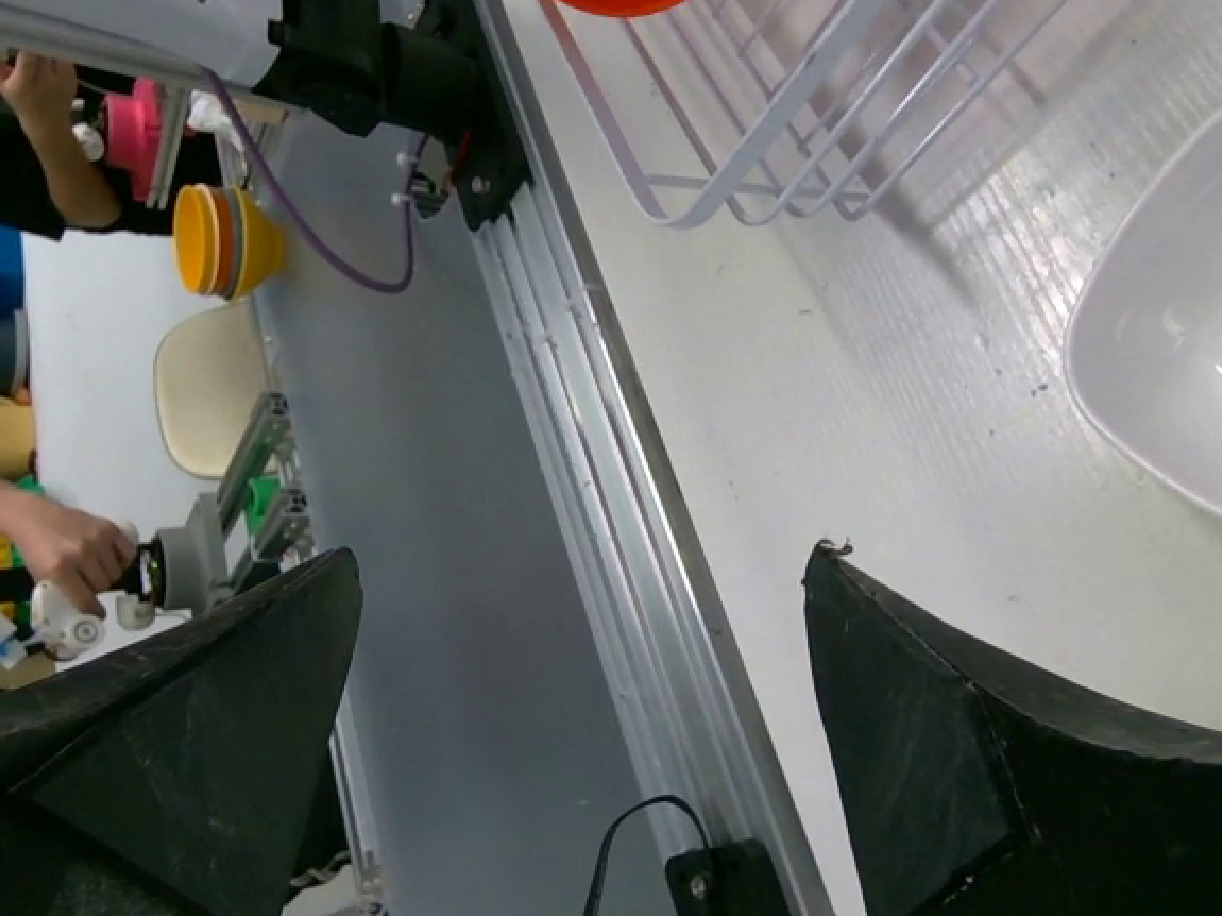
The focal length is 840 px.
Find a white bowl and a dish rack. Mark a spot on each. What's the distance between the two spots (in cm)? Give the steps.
White bowl: pixel (1169, 334), depth ~ 23.9 cm
Dish rack: pixel (800, 86), depth ~ 23.0 cm
Gap in the image plane ~ 12.9 cm
Depth gap = 23.9 - 23.0 = 0.9 cm
Distance = sqrt(gap in the image plane**2 + depth gap**2) = sqrt(12.9**2 + 0.9**2) = 12.9 cm
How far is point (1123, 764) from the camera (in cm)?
5.8
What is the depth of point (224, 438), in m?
1.50
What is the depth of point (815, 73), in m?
0.23
